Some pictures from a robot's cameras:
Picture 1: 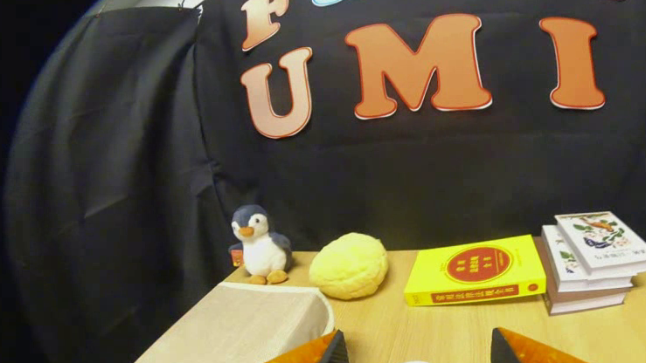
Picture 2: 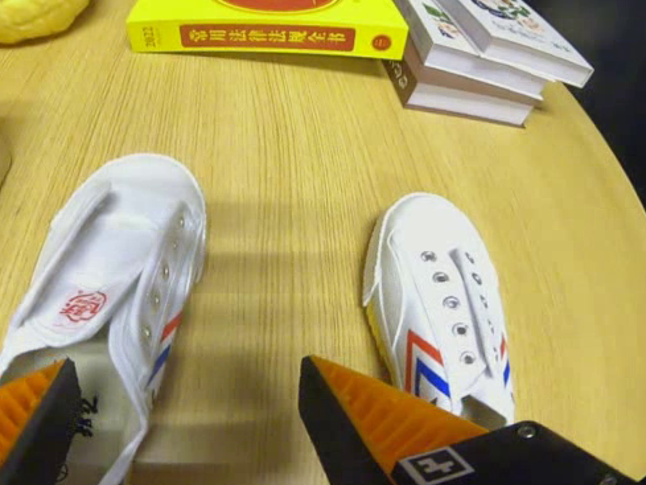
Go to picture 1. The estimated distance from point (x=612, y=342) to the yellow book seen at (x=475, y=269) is 30 cm.
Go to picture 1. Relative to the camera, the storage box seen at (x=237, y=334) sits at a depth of 28 cm.
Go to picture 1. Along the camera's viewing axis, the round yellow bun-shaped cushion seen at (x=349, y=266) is 52 cm out.
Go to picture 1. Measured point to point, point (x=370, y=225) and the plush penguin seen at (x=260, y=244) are 34 cm apart.
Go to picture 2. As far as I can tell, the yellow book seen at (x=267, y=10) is 34 cm from the camera.
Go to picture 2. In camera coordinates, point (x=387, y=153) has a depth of 35 cm.
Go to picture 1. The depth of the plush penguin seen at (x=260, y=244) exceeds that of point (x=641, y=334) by 53 cm.
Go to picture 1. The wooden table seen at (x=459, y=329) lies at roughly 36 cm from the camera.
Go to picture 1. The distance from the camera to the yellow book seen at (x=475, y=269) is 44 cm.
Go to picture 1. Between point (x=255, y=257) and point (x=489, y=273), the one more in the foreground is point (x=489, y=273).
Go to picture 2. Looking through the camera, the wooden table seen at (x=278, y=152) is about 32 cm away.
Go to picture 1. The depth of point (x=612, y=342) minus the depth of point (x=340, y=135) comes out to -64 cm.
